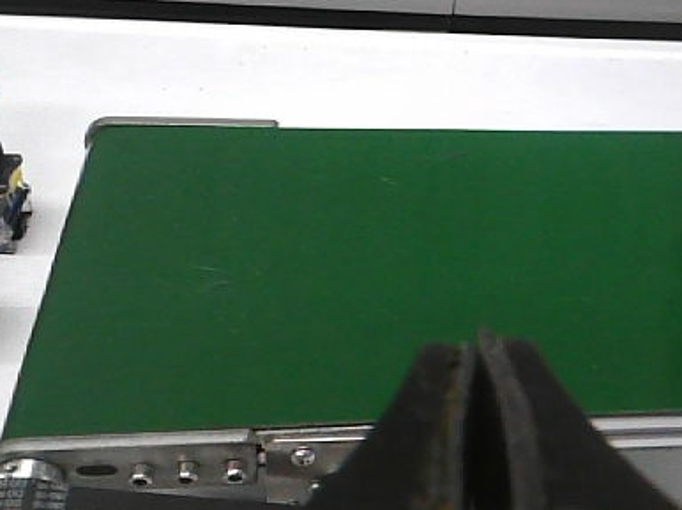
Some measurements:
Question: Could you tell me how far to the left or right the green conveyor belt is from the fingers?
A) right: 7.8 cm
B) left: 7.8 cm
Answer: B

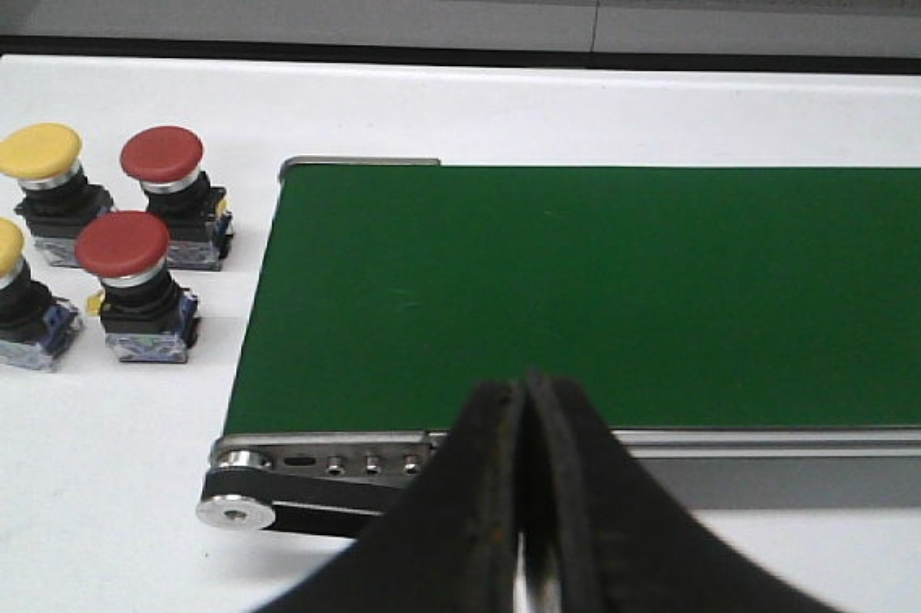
Question: Could you tell me how far to the left or right the red button at (164, 154) is from the fingers?
A) left: 16.8 cm
B) right: 16.8 cm
Answer: A

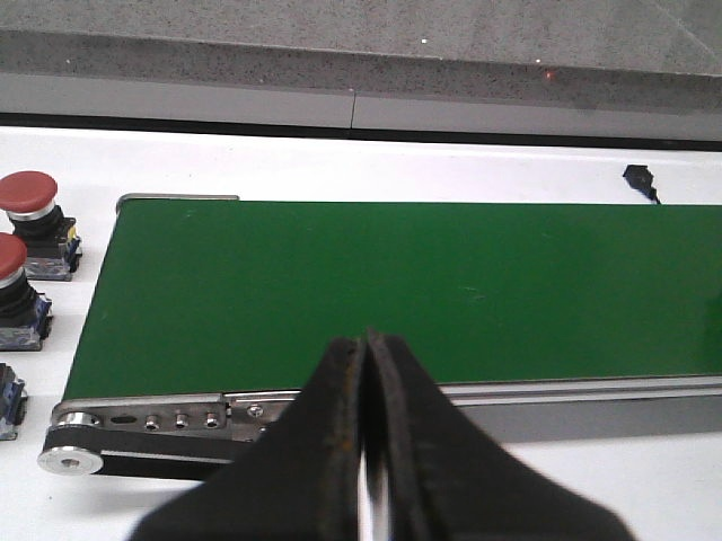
Question: Could you tell me how far to the left or right the red button at (26, 191) is from the fingers?
A) left: 21.1 cm
B) right: 21.1 cm
Answer: A

